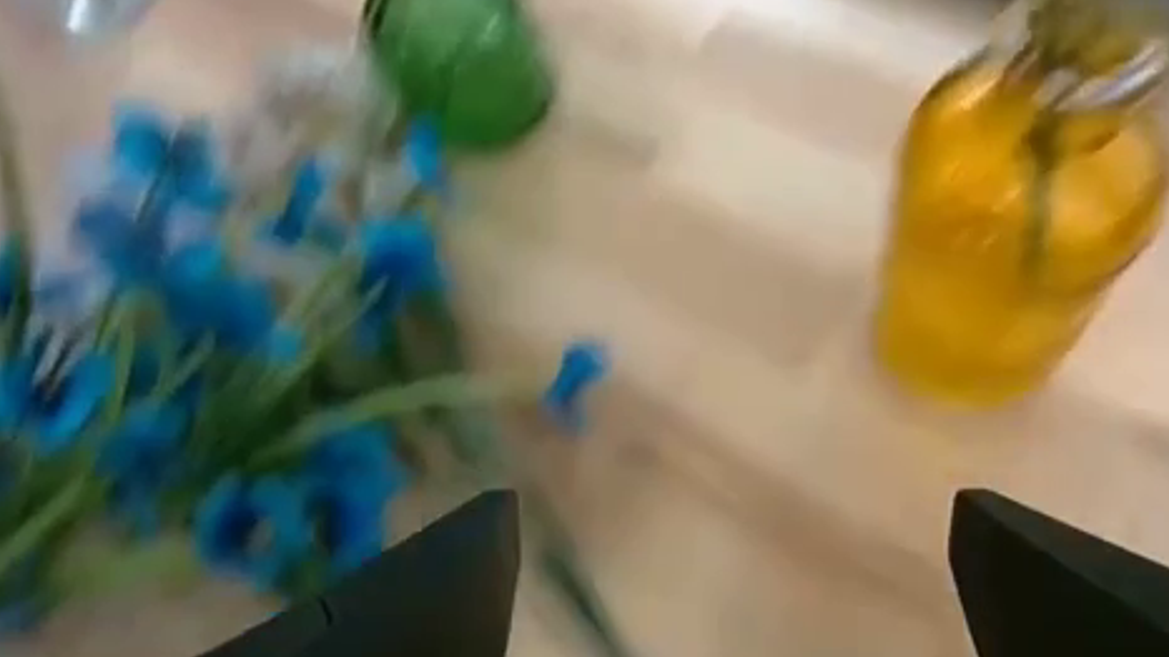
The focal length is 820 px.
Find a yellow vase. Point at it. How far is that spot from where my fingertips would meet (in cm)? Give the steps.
Where the fingertips would meet: pixel (757, 532), depth ≈ 10.9 cm
Yellow vase: pixel (1022, 201), depth ≈ 17.9 cm
Ahead = object depth - fingertip depth = 17.9 - 10.9 = 7.0 cm
Right of the fingertips ≈ 6.5 cm
Down from the fingertips ≈ -6.1 cm
Straight-line distance = √(ahead² + right² + down²) = √(7.0² + 6.5² + (-6.1)²) = 11.3 cm
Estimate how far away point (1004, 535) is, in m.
0.092
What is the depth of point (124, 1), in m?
0.395
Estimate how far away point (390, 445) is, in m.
0.271
